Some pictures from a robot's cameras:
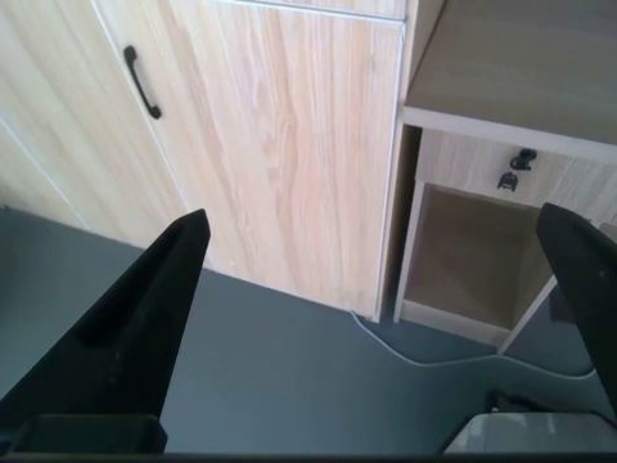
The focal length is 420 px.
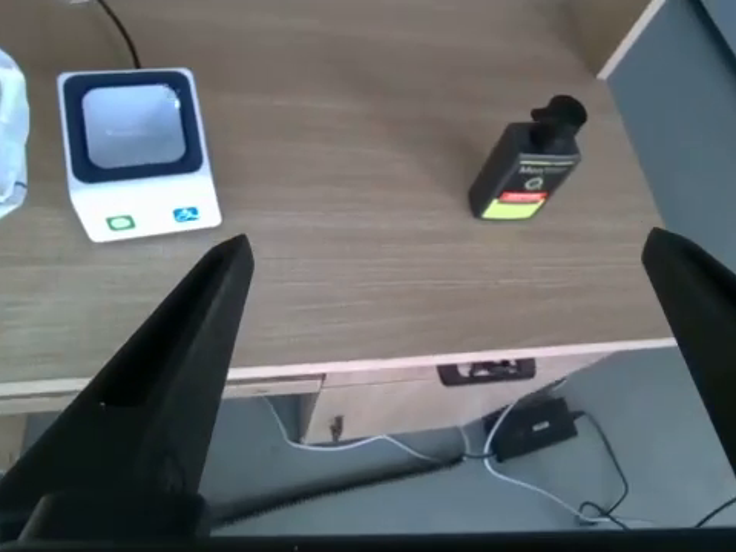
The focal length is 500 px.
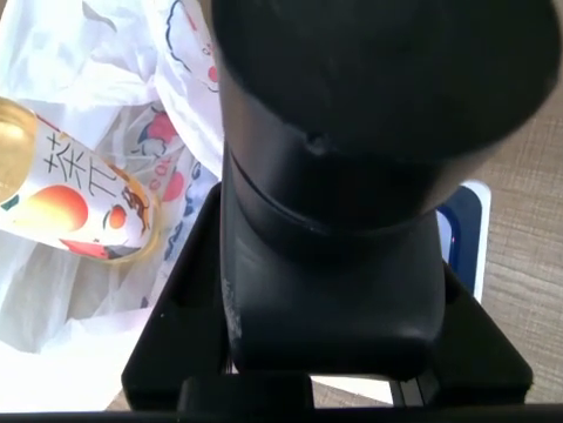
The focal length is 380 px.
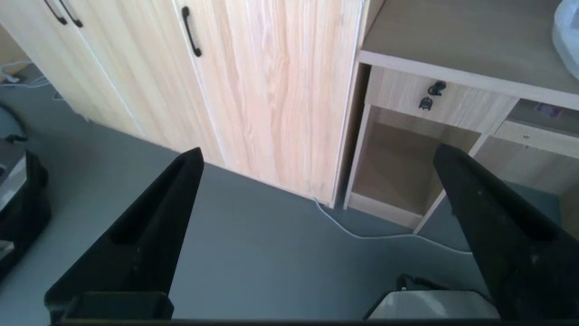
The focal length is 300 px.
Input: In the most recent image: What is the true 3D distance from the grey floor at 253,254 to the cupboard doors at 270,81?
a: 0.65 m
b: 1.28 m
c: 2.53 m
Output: a
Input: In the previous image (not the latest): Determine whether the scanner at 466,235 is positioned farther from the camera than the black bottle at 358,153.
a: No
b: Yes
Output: b
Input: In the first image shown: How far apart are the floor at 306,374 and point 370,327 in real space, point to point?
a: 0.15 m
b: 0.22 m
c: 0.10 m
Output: b
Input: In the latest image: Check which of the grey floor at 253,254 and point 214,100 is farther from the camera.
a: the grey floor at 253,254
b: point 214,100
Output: a
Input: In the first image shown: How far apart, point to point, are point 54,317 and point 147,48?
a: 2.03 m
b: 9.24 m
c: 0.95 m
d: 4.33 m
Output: c
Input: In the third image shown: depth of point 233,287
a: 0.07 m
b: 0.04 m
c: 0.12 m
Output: a
